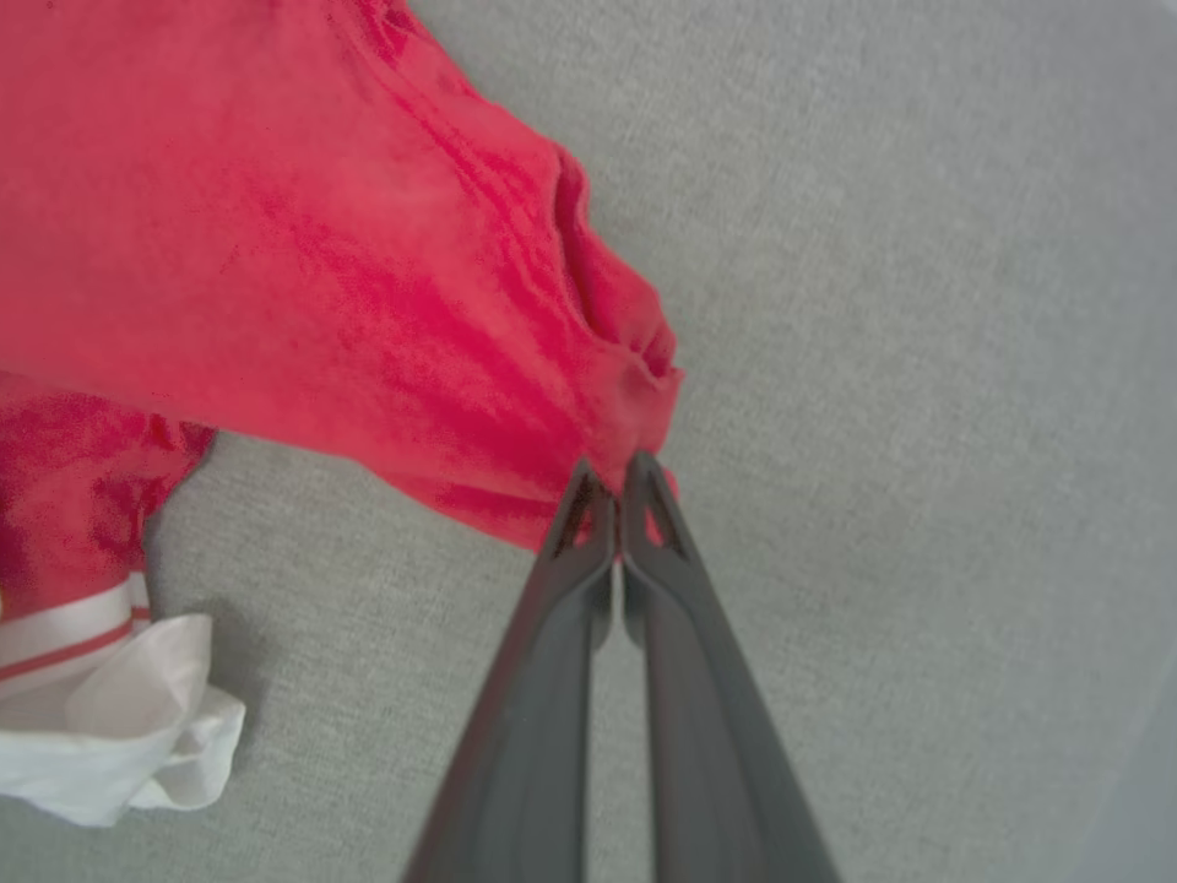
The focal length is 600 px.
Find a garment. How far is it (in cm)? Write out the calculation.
Position in the image: (42, 700)
Endpoints: (34, 382), (34, 802)
Apparent size = 802 - 382 = 420 px
Physical size ≈ 11.2 cm
Depth = focal length * physical size / apparent size = 600 * 11.2 / 420 = 16.0 cm
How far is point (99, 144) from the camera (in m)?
0.16
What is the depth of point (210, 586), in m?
0.18
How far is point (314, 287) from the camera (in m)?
0.16
